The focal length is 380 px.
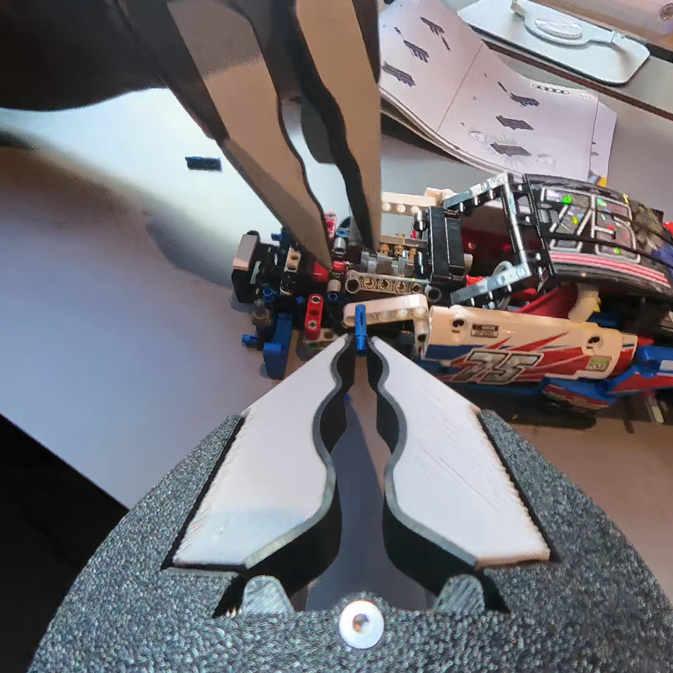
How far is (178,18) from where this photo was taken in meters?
0.147

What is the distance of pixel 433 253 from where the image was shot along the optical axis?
184 mm

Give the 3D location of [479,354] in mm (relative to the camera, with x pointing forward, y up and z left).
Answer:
(169, -9, -66)

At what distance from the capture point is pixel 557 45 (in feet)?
1.633

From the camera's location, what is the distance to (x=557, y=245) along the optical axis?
0.164 m

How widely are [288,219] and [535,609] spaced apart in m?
0.159

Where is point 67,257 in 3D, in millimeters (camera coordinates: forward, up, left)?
(238, 42, 151)

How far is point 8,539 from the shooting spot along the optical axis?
21.9 centimetres

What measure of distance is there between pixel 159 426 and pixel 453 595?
16.0cm

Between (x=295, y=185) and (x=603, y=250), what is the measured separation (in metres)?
0.135

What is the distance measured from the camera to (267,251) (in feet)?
0.751

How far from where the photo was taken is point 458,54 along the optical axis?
40.0cm

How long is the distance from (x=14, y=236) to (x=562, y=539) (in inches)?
11.94

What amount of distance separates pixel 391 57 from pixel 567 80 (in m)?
0.242

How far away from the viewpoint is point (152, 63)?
15.0cm

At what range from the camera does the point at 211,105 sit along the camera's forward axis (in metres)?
0.153

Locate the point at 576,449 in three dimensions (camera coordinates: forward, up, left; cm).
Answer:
(18.2, -5.9, -12.4)
